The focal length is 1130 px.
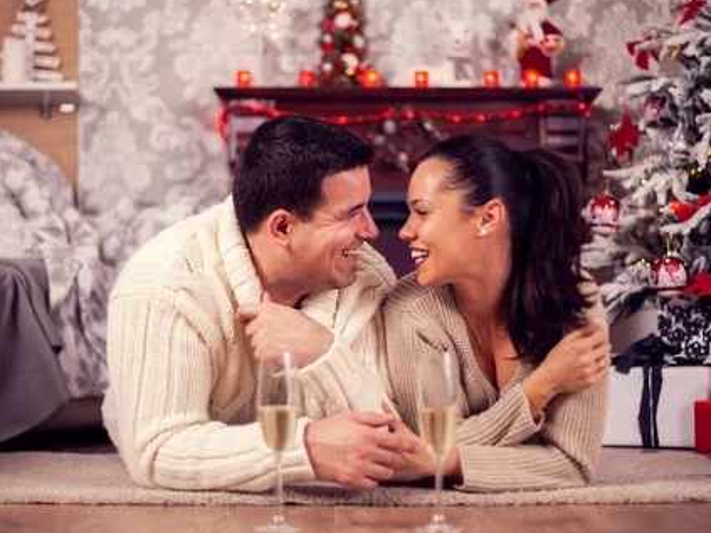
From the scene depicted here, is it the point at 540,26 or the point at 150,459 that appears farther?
the point at 540,26

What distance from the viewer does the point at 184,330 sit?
6.43ft

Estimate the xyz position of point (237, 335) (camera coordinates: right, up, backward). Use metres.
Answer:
(-0.22, -0.13, -2.08)

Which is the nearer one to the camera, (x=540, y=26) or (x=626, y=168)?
(x=626, y=168)

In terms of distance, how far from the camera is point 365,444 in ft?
6.03

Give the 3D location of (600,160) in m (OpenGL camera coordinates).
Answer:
(1.05, 0.45, -4.86)

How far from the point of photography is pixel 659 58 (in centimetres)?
402

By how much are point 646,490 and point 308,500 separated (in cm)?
63

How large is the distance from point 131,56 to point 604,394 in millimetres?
3317

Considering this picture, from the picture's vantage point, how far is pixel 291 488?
2061 millimetres

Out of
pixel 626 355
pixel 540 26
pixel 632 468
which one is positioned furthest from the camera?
pixel 540 26

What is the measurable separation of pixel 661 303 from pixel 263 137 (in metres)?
2.05

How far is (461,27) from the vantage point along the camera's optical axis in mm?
4738

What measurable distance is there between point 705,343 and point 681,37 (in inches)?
40.2

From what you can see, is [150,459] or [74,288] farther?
[74,288]

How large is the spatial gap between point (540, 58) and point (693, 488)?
286cm

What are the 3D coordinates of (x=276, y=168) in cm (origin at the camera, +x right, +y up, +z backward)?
(-15, 18, -208)

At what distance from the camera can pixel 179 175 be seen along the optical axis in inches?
192

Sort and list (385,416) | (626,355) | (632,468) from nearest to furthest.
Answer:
1. (385,416)
2. (632,468)
3. (626,355)

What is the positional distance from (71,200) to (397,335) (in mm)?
2773

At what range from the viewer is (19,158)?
4.20 meters

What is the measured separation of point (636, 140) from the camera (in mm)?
4115

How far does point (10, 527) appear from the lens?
1.79 m
